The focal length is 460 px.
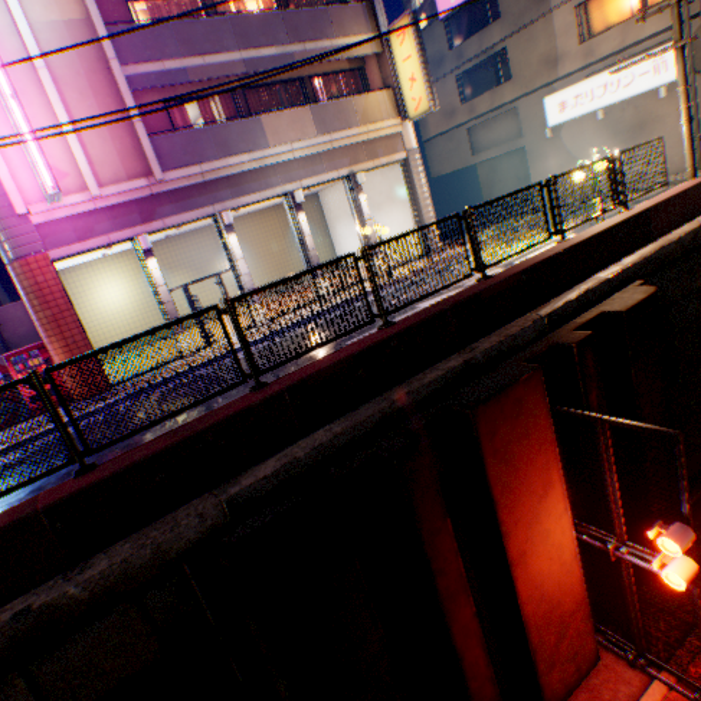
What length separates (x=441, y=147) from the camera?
30.9m

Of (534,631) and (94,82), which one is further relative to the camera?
(94,82)

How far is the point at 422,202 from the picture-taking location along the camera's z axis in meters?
20.2

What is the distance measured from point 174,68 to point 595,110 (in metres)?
19.1

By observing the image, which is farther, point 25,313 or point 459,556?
point 25,313

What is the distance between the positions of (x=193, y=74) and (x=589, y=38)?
18.8 meters

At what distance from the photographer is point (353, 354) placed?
21.4ft

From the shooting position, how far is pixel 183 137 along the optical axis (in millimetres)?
14641

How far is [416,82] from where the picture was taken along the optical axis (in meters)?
17.6

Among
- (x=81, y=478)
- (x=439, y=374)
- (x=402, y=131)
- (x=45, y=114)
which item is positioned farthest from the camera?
(x=402, y=131)

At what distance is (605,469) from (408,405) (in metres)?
3.50

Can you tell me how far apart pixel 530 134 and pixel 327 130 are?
14031mm

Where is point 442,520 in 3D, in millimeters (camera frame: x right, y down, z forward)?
(1228, 2290, 6261)

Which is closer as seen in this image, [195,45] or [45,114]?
[45,114]

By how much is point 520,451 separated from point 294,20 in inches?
660

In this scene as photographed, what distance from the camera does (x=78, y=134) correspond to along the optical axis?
13.2 metres

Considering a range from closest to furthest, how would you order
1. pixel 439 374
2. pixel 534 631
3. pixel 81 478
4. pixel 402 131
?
pixel 81 478 → pixel 439 374 → pixel 534 631 → pixel 402 131

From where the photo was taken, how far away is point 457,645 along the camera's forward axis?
6.62 metres

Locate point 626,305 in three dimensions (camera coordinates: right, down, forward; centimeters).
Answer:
(483, -78, 833)

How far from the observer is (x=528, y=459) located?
7.14m

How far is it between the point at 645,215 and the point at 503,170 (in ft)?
83.2

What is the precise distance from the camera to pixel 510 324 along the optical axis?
809 centimetres

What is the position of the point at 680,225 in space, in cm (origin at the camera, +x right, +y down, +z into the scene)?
(751, -286, 1094)
